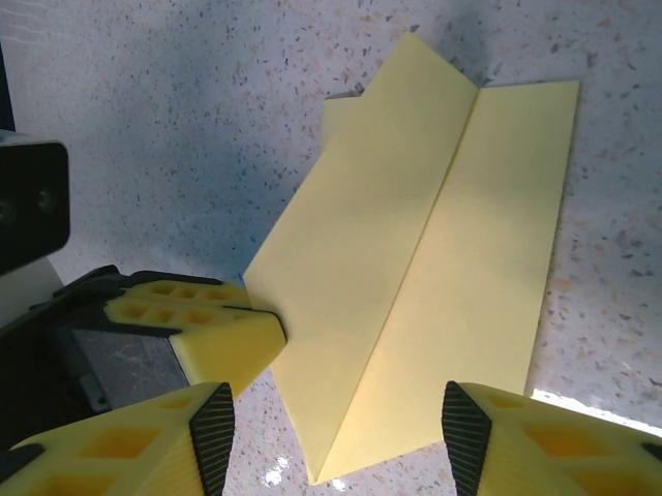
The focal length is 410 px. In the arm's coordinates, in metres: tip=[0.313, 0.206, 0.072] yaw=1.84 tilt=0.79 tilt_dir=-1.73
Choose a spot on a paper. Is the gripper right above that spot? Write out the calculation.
Paper: at (396, 304)
Spot straight below the gripper: (463, 328)
Gap right in the image ≈ -0.028 m
Gap up in the image ≈ 0.004 m
Image right, in the arm's axes = (cos(yaw), sin(yaw)) = (cos(1.84), sin(1.84)) = (-0.266, 0.964)
Image up, in the arm's axes = (-sin(yaw), cos(yaw)) = (-0.964, -0.266)
Move = gap right * image right + gap up * image up = -0.028 * (-0.266, 0.964) + 0.004 * (-0.964, -0.266) = (0.004, -0.028) m
New position = tip + move = (0.313, 0.206) + (0.004, -0.028) = (0.317, 0.178) m
Length of the move = sqrt(0.004^2 + (-0.028)^2) = 0.028 m
Lined up (within 0.02 m)? 0.028 >= 0.02, so no
